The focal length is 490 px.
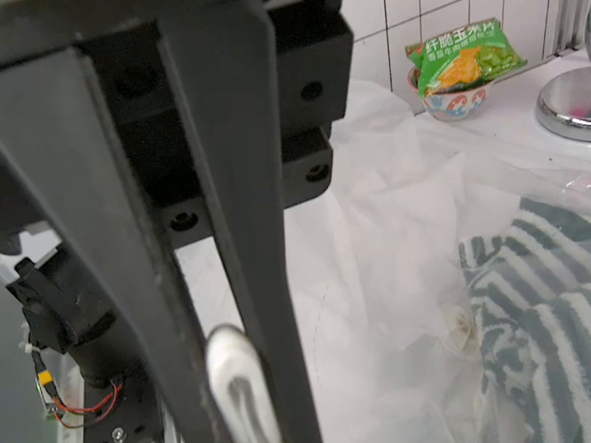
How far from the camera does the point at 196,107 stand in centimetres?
8.8

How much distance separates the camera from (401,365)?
0.42 m

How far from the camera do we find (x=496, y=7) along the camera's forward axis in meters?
0.78

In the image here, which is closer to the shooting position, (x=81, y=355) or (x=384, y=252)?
(x=81, y=355)

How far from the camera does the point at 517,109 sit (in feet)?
2.31

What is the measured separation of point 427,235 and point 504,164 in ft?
0.50

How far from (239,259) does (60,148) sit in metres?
0.03

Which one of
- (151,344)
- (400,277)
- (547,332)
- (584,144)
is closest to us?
(151,344)

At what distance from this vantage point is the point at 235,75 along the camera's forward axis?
9.1 cm

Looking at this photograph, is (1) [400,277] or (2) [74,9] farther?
(1) [400,277]

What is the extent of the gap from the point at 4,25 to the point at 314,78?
0.214ft

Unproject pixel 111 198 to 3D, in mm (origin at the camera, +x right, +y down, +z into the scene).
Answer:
(-29, -3, 80)

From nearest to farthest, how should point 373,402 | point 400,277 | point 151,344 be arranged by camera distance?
point 151,344 → point 373,402 → point 400,277

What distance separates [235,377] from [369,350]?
15.12 inches

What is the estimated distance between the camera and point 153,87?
3.96 inches

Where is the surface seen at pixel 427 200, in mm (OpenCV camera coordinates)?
(159, -21, 589)

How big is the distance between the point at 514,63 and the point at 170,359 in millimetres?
653

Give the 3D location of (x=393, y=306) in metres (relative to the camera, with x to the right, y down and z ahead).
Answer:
(0.098, 0.080, 0.477)

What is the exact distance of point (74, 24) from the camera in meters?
0.09

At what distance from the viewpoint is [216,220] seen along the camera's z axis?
0.281 ft

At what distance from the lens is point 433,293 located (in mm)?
477

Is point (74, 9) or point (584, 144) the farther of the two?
point (584, 144)

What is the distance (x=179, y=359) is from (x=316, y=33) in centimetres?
7.8
